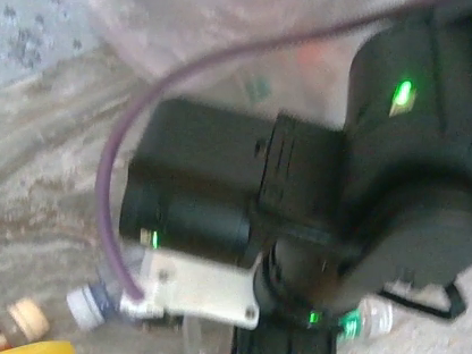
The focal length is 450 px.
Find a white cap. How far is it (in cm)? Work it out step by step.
Pixel: (87, 315)
Edge pixels: (75, 290), (94, 328)
Apparent size = √((94 − 75)² + (328 − 290)²) = 42 px
True size ≈ 3.2 cm
Distance from the camera = focal length × true size / apparent size = 450 × 3.2 / 42 = 34.3 cm
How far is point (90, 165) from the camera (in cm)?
47.0
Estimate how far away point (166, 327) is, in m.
0.368
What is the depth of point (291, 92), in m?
0.325
